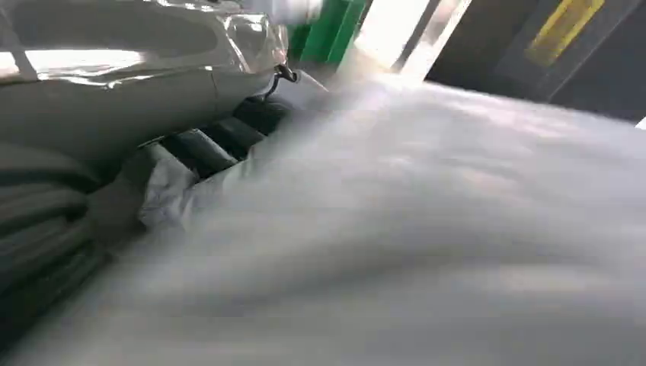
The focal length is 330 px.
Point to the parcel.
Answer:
(426, 229)

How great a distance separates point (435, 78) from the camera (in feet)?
0.82

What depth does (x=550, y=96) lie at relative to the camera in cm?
20.4
